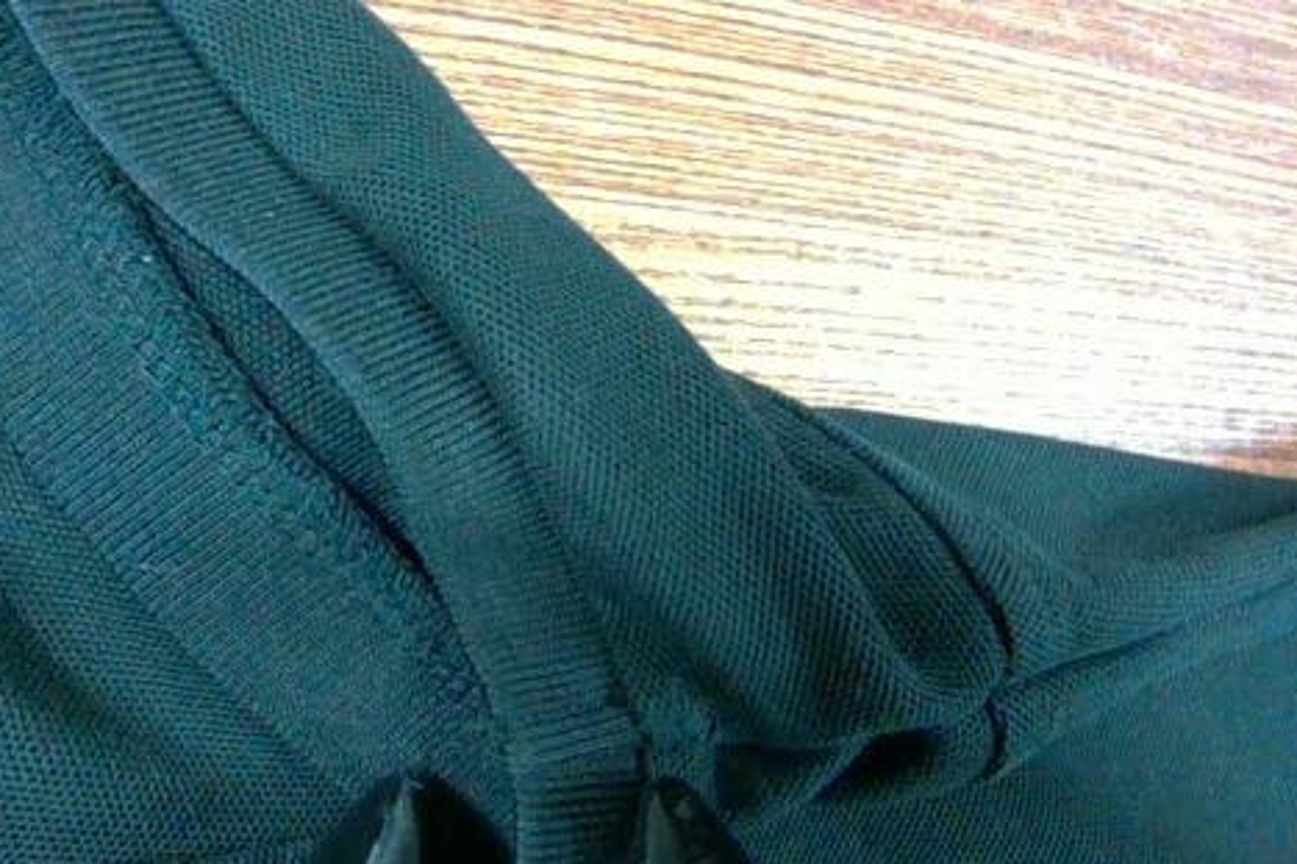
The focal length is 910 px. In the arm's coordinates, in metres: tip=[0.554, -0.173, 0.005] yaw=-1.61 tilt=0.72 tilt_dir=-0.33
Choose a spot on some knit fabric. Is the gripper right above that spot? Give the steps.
Knit fabric: pixel (226, 490)
Going straight down, the gripper lands at: (531, 820)
Offset right in the image ≈ -0.032 m
Offset up in the image ≈ 0.034 m
Image right, in the arm's axes = (cos(yaw), sin(yaw)) = (cos(-1.61), sin(-1.61)) = (-0.039, -0.999)
Image up, in the arm's axes = (-sin(yaw), cos(yaw)) = (0.999, -0.039)
Move = offset right * image right + offset up * image up = -0.032 * (-0.039, -0.999) + 0.034 * (0.999, -0.039) = (0.035, 0.031) m
Target = tip + move = (0.554, -0.173) + (0.035, 0.031) = (0.589, -0.142) m
Length of the move = sqrt(0.035^2 + 0.031^2) = 0.047 m
Lined up (within 0.02 m)? 0.047 >= 0.02, so no
